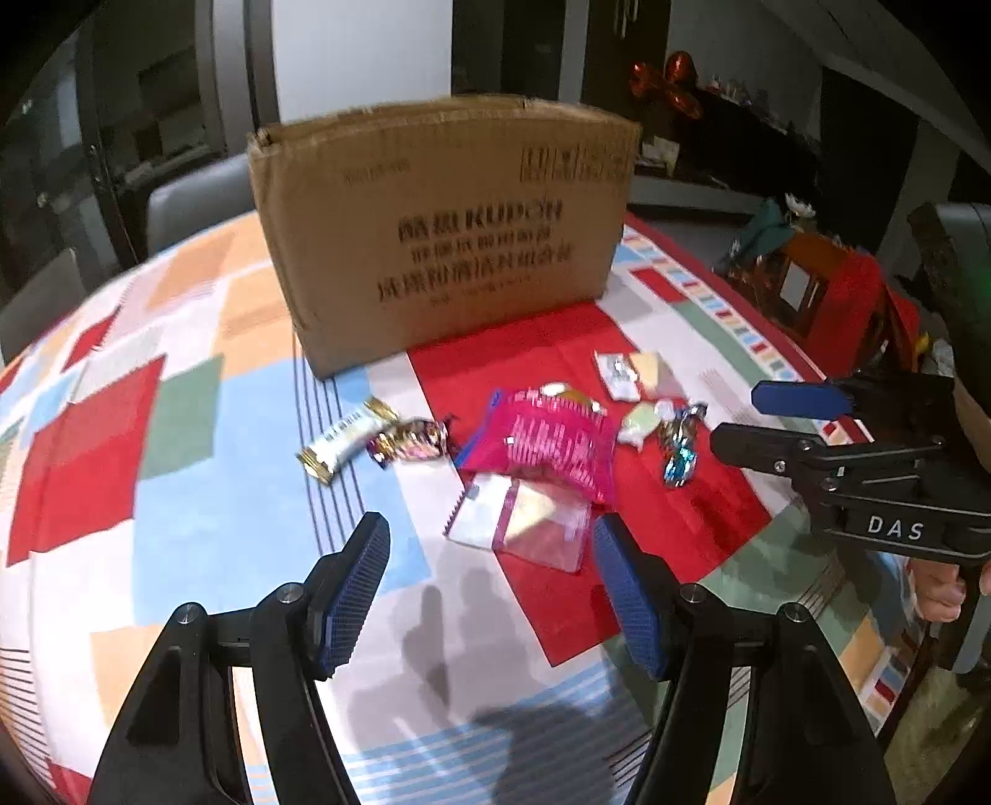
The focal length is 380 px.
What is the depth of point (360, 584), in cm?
8.9
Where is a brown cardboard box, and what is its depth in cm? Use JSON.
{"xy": [410, 225], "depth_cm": 17.7}
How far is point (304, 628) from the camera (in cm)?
6.6
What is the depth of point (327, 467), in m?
0.183
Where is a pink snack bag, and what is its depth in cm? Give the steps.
Position in the image: (538, 437)
Edges: (481, 425), (611, 458)
Apparent size = √((611 − 481)² + (458 − 425)²) = 134 px
Actual size ≈ 6.7 cm
Depth = focal length × actual size / apparent size = 380 × 6.7 / 134 = 19.0 cm
